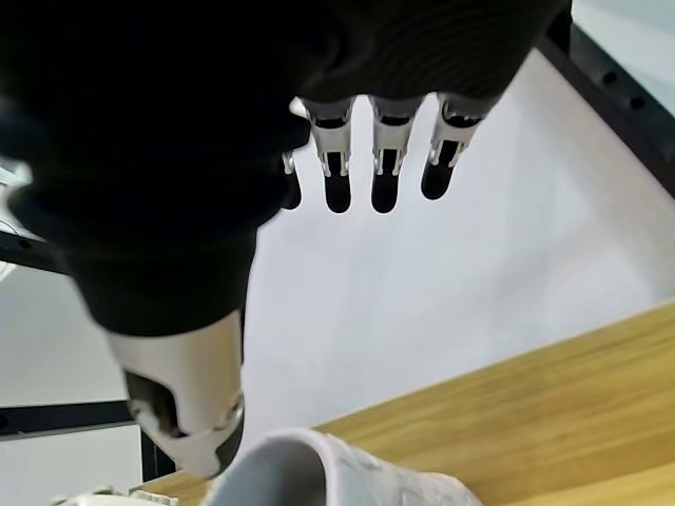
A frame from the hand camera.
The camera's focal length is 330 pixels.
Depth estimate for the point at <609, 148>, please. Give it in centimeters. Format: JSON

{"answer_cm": 26.8}

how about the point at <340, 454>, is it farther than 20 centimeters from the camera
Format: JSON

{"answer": false}

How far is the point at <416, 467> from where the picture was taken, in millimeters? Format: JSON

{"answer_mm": 212}

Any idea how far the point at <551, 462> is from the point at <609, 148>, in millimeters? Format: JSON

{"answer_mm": 248}

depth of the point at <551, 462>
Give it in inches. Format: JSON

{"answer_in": 7.2}

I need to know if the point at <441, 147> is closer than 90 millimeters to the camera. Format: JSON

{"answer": false}

